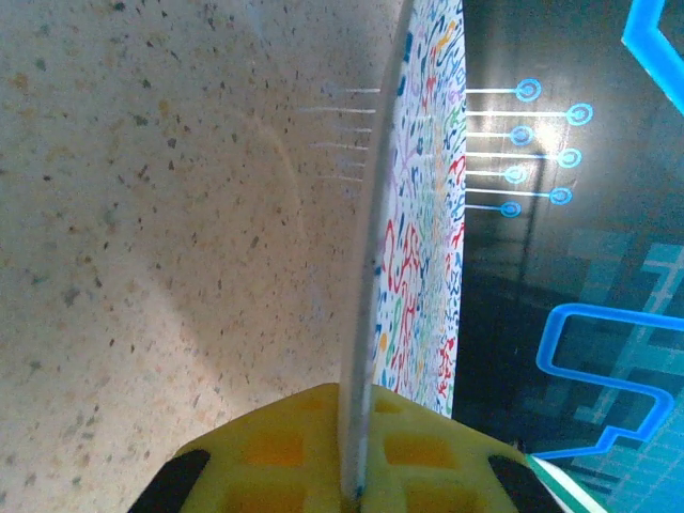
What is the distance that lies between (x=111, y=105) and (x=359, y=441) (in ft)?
0.28

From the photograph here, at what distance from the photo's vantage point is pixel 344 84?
204mm

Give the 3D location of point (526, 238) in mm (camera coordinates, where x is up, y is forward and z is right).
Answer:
(16, 401, 178)

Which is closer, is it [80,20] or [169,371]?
[80,20]

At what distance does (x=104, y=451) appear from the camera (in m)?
0.10

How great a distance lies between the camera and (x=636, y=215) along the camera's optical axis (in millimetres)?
349

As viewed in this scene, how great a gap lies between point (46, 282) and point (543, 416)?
64.1 cm

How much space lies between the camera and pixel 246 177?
0.457ft

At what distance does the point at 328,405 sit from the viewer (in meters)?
0.08

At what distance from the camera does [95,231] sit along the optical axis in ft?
0.30

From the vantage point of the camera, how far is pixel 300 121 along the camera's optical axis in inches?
6.61

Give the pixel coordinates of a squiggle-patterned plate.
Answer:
(422, 267)

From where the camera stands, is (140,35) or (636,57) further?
(636,57)

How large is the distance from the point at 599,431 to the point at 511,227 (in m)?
0.36

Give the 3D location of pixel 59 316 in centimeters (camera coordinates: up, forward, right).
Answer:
(-1.3, 8.7, -6.0)

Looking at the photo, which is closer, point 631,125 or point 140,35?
point 140,35

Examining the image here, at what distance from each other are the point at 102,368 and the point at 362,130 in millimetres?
181

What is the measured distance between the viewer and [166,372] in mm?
118
